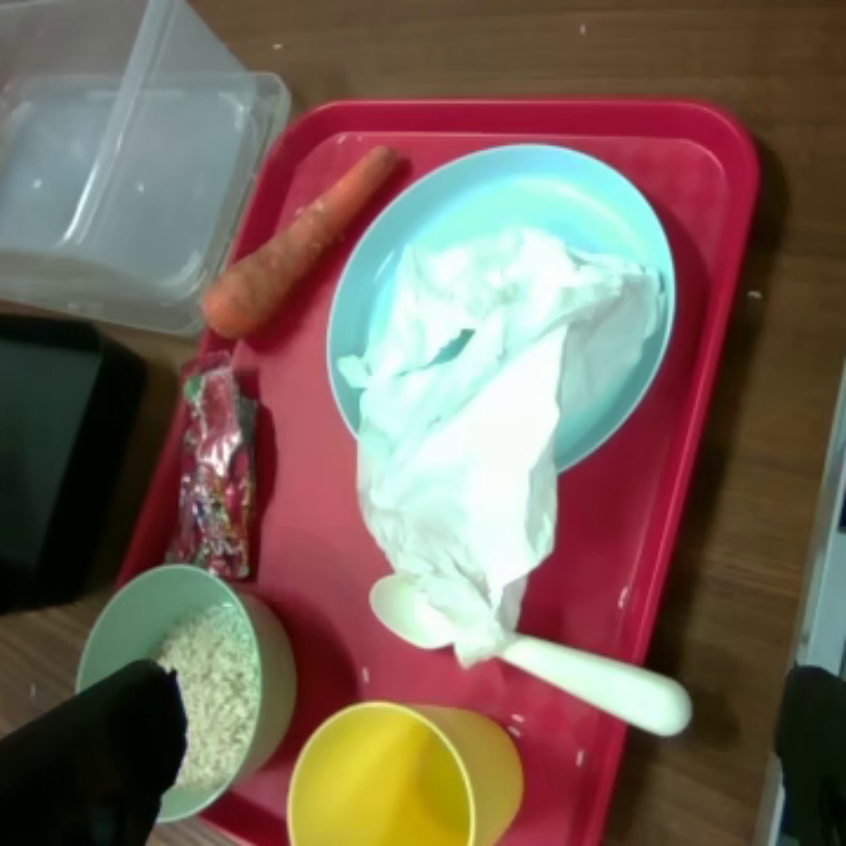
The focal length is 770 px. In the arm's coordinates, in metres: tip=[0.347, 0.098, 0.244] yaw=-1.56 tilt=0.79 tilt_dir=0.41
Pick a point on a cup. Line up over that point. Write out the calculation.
Cup: at (405, 771)
Where the gripper would land: (696, 662)
Gap right in the image: about -0.126 m
Gap up in the image: about -0.047 m
Image right, in the arm's axes = (cos(yaw), sin(yaw)) = (cos(-1.56), sin(-1.56)) = (0.011, -1.000)
Image up, in the arm's axes = (-sin(yaw), cos(yaw)) = (1.000, 0.011)
Move = gap right * image right + gap up * image up = -0.126 * (0.011, -1.000) + (-0.047) * (1.000, 0.011) = (-0.048, 0.125) m
Target = tip + move = (0.347, 0.098) + (-0.048, 0.125) = (0.299, 0.223) m
Length of the move = sqrt((-0.048)^2 + 0.125^2) = 0.134 m
Already lined up (within 0.02 m)? 0.134 >= 0.02, so no
